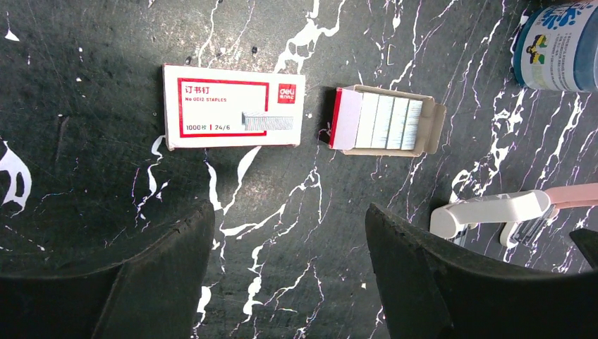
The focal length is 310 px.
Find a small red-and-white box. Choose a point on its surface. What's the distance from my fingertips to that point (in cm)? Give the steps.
Where the fingertips would meet: at (288, 208), depth ≈ 14.9 cm
Small red-and-white box: at (229, 107), depth ≈ 14.6 cm
Ahead = object depth - fingertip depth = 14.6 - 14.9 = -0.3 cm
Right of the fingertips ≈ -2.8 cm
Down from the fingertips ≈ -4.9 cm
Straight-line distance = √(ahead² + right² + down²) = √((-0.3)² + (-2.8)² + (-4.9)²) = 5.7 cm
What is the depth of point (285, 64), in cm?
16.8
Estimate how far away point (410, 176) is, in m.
0.24
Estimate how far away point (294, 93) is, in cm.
15.8
